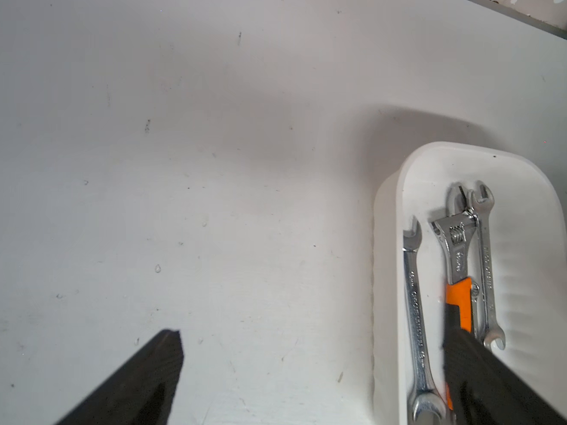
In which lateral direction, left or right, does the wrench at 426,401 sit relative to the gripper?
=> right
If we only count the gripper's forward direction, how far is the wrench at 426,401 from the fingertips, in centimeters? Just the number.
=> 7.9
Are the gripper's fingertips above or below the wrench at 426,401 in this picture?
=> above
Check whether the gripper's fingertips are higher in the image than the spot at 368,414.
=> yes
